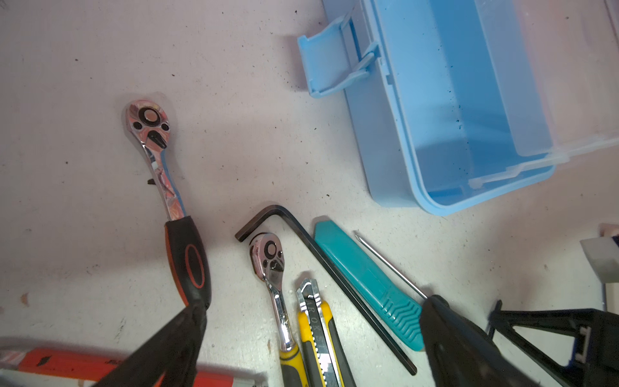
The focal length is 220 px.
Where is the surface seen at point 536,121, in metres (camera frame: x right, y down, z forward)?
(0.160, -0.046, 0.154)

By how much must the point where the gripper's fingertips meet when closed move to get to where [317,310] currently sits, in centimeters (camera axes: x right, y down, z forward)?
(0.5, 4.2, 8.5)

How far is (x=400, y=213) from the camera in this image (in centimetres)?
22.2

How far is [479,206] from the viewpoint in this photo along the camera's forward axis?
252 millimetres

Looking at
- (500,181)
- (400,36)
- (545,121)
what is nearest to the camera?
(545,121)

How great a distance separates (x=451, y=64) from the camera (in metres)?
0.253

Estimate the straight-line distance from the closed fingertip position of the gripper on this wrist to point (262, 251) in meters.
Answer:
0.078

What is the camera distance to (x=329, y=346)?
0.576 feet

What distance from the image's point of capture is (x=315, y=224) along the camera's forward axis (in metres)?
0.196

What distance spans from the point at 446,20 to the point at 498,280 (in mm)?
286

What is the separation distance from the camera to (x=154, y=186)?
16.7 centimetres

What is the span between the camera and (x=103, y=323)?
149 millimetres

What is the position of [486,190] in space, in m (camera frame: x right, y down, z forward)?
(0.130, 0.000, 0.161)

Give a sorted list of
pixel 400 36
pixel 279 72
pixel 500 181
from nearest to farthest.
pixel 500 181
pixel 279 72
pixel 400 36

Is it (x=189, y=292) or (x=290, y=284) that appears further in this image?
(x=290, y=284)

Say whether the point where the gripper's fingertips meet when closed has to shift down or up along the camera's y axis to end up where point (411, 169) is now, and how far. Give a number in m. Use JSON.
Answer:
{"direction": "up", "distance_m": 0.064}

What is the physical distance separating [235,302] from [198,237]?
0.190 feet

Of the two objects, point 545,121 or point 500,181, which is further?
point 500,181

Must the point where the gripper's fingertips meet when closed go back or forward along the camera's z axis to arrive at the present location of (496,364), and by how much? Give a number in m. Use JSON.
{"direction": "back", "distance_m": 0.034}

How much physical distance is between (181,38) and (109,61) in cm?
5.6

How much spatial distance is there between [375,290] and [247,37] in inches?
9.60

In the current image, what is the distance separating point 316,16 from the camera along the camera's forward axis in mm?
221

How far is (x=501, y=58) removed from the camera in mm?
166

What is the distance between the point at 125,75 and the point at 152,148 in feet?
0.215

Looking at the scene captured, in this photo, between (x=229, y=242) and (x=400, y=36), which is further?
(x=400, y=36)

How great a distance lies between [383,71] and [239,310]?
198 millimetres

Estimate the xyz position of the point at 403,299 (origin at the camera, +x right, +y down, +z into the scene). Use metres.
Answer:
(0.084, 0.094, 0.198)
